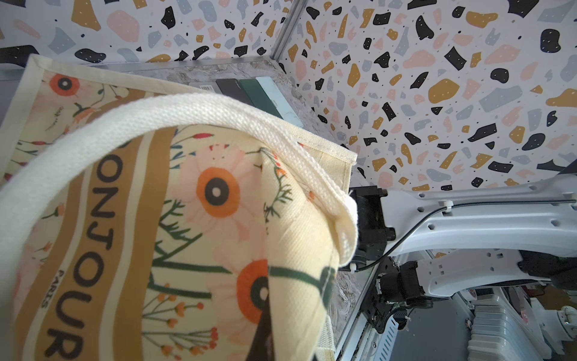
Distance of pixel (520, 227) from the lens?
about 7.7 inches
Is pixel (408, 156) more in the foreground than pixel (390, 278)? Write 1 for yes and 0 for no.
0
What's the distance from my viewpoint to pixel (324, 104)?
about 30.6 inches
